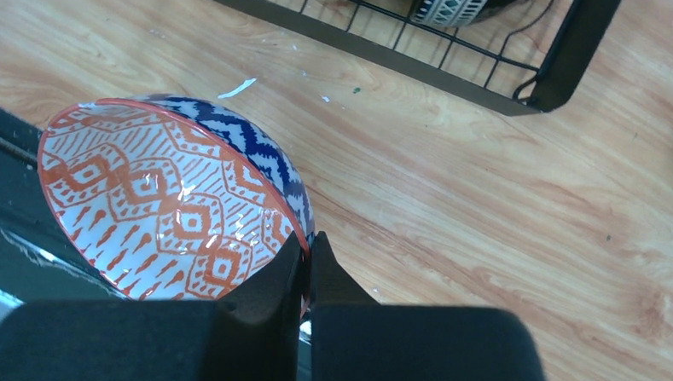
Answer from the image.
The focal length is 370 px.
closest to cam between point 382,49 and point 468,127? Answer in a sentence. That's point 382,49.
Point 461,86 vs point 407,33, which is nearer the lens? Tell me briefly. Point 461,86, it seems.
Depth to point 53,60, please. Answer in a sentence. The depth is 11.6 inches.
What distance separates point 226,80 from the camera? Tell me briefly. Estimated at 11.5 inches.
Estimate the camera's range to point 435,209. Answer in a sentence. That's 11.9 inches.
